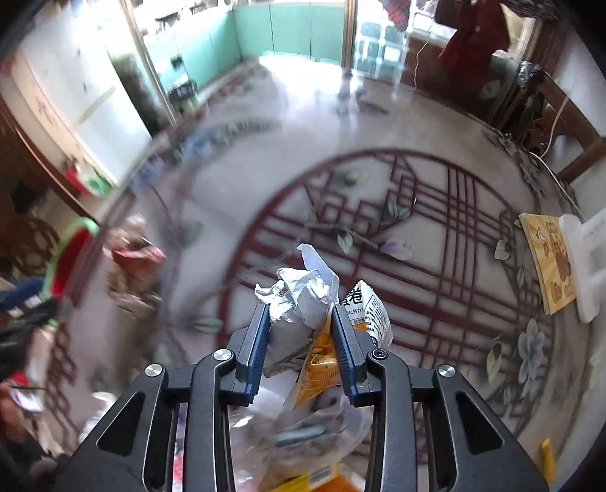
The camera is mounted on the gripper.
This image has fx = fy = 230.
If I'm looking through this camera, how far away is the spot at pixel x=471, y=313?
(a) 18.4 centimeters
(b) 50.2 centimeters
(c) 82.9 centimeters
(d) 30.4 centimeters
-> (a)
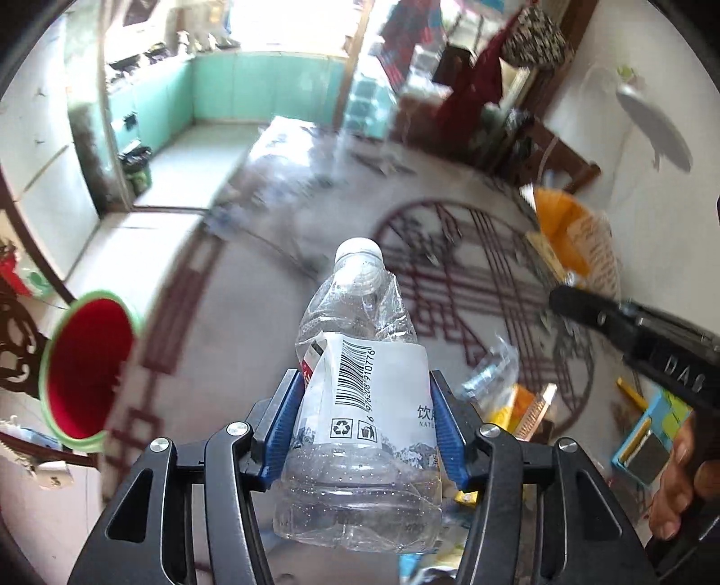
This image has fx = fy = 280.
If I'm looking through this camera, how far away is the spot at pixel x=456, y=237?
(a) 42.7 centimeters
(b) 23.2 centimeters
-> (a)
